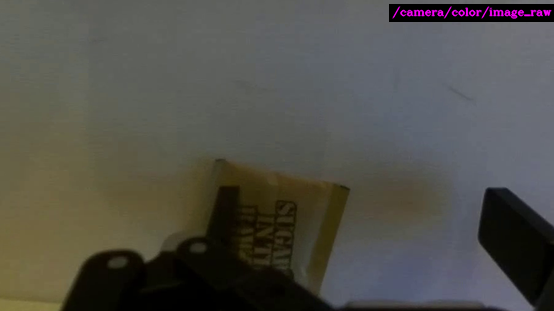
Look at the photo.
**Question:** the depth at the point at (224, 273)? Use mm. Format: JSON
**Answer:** {"result_mm": 104}

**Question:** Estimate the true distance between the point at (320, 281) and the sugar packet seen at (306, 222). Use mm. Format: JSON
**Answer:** {"result_mm": 27}

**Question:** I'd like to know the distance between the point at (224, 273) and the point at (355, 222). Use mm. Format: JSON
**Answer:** {"result_mm": 78}

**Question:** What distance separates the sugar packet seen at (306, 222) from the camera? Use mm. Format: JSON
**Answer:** {"result_mm": 171}

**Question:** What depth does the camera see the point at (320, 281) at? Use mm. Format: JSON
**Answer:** {"result_mm": 180}

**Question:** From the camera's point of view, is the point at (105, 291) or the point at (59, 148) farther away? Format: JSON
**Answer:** {"result": "point at (59, 148)"}

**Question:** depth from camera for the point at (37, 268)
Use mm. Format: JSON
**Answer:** {"result_mm": 183}

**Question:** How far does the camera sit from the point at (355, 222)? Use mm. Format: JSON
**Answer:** {"result_mm": 170}

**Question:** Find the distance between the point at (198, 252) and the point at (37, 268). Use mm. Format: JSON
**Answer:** {"result_mm": 105}

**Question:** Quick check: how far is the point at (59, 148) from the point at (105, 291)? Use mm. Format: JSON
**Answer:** {"result_mm": 85}

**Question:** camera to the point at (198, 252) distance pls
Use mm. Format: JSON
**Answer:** {"result_mm": 113}

